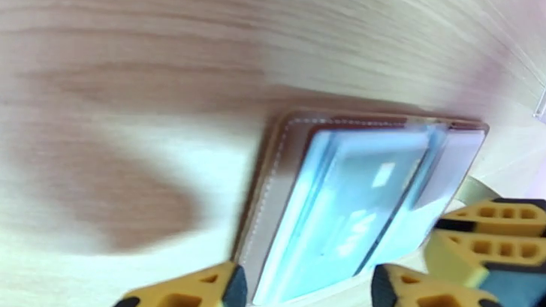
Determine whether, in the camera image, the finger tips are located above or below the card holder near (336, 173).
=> below
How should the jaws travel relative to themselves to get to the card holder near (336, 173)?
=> right: 0.009 m, then up: 0.022 m, then forward: 0.026 m
